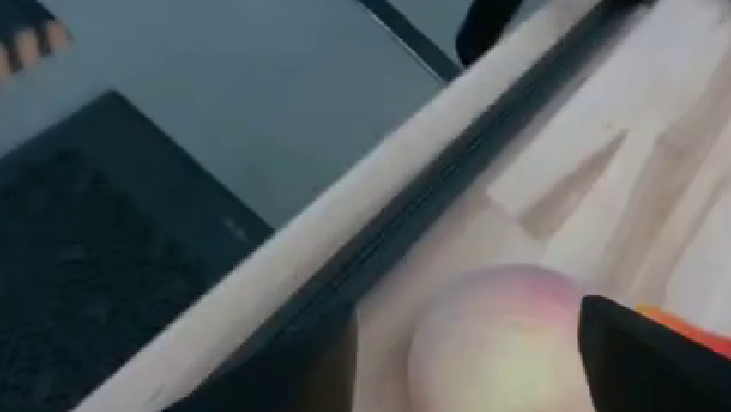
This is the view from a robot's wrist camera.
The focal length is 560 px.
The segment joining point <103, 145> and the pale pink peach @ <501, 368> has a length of 18.8 inches.
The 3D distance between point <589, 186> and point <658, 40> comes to 5.6 inches.
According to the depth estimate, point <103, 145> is 21.6 inches from the camera.
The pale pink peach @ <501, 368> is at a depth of 7.2 inches.
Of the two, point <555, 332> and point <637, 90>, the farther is point <637, 90>.
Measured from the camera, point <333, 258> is 9.3 inches away.
